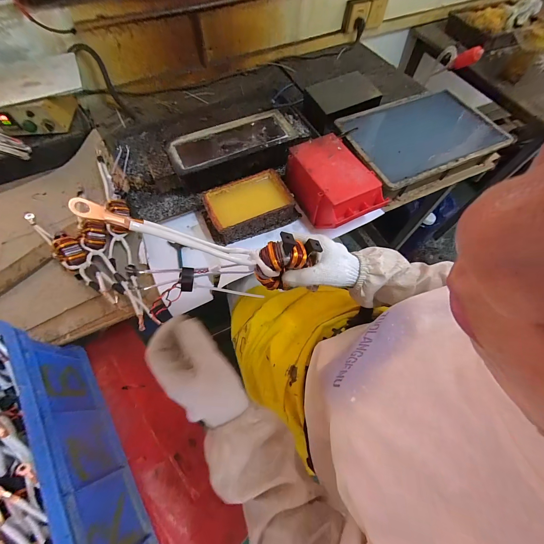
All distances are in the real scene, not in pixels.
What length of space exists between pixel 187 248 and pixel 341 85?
0.729m

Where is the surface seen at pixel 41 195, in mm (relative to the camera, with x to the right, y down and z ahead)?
(-666, -221, 727)

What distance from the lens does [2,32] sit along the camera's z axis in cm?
70.6

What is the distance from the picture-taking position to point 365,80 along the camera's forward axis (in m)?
0.868

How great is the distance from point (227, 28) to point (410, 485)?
1.293 m

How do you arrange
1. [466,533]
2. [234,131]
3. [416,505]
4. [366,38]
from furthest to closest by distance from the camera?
[366,38]
[234,131]
[416,505]
[466,533]

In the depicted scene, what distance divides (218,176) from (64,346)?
54.0cm

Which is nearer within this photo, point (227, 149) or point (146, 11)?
point (227, 149)

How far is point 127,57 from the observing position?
33.14 inches

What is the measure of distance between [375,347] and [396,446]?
11.0 cm

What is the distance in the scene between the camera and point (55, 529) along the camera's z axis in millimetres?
313

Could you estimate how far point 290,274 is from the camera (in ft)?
1.135

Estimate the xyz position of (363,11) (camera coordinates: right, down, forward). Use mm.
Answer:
(375, -1061, 1028)

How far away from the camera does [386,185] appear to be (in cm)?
64.1

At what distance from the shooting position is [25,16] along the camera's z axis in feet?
2.276

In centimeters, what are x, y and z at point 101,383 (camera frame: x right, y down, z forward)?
(-37.7, 24.7, 55.6)

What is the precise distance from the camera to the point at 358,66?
1.122 metres

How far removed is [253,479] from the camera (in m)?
0.253

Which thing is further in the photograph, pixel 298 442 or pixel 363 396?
pixel 298 442

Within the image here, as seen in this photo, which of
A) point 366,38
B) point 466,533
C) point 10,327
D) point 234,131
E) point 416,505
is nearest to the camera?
point 466,533

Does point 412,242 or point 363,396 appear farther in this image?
point 412,242

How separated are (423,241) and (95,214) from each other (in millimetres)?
1753

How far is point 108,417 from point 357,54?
5.123ft
